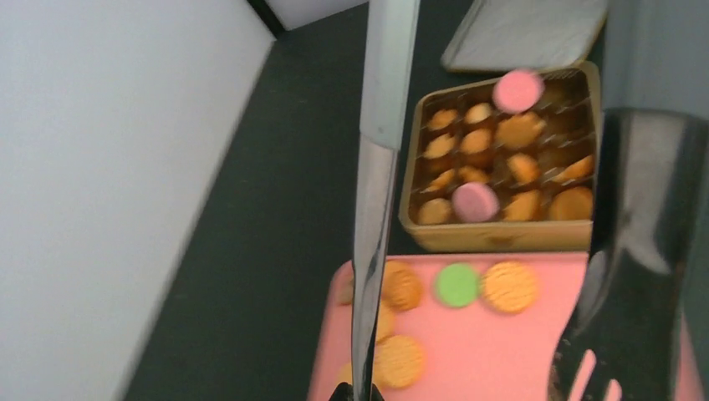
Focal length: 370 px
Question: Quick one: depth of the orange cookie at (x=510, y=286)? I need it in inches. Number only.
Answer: 13.0

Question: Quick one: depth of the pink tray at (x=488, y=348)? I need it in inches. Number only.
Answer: 12.7

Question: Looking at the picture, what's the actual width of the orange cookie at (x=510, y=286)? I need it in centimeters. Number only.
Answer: 4.8

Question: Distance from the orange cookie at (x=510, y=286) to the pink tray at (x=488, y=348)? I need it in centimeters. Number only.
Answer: 5.9

